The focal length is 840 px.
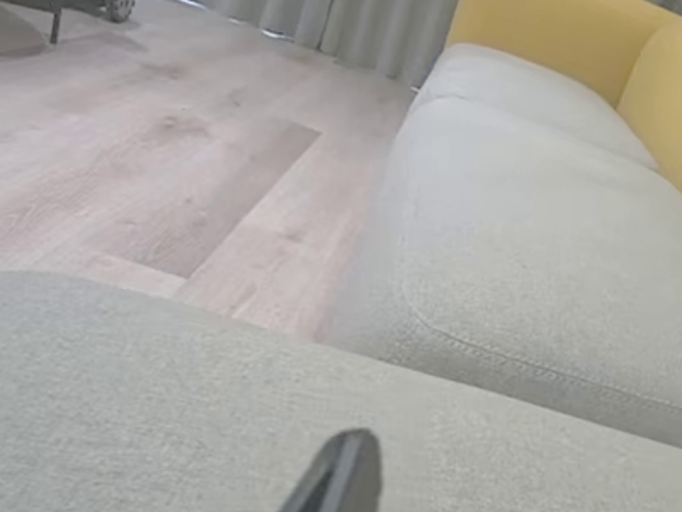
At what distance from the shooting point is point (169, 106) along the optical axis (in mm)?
2233

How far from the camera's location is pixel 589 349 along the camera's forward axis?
0.665 m

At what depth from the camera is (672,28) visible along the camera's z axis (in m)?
2.434

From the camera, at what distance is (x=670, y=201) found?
3.991 feet

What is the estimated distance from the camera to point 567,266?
2.592 ft

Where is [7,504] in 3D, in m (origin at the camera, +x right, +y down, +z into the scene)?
(-0.118, 0.091, 0.325)

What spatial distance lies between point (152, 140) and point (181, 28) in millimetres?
1337

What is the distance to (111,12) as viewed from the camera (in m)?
2.876

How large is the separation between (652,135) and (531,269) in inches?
58.93

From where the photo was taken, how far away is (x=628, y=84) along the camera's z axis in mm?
2581

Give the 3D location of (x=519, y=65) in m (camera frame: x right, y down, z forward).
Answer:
(0.499, -0.536, 2.315)

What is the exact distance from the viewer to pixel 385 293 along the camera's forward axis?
2.366 feet

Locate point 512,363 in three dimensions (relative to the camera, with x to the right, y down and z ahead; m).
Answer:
(0.135, 0.085, 0.645)

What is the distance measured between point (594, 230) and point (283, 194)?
1015 millimetres

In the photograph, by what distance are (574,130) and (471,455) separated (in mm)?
1255

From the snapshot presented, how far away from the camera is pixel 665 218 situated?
42.76 inches

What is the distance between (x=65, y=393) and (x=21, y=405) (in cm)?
1.9

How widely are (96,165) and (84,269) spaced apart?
44.9 cm
